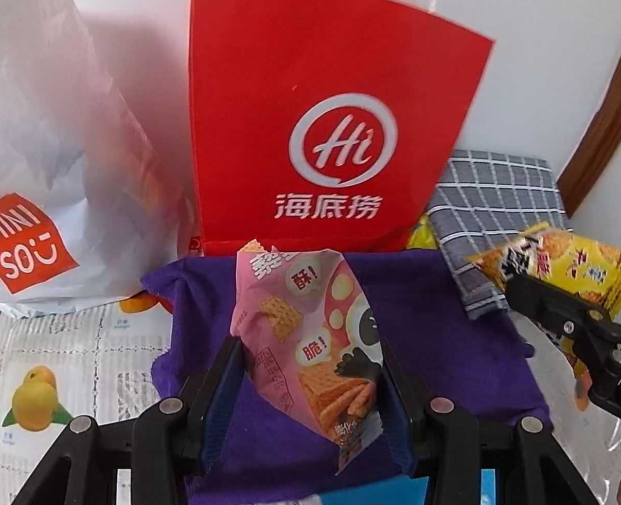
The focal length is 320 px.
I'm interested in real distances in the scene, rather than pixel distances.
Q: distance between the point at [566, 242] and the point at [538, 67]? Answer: 405 millimeters.
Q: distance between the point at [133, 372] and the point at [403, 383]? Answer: 239 millimeters.
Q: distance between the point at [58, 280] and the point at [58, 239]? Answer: 44 millimeters.
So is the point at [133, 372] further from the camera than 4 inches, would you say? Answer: Yes.
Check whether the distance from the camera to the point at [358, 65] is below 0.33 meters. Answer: Yes.
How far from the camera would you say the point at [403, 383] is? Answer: 84 millimeters.
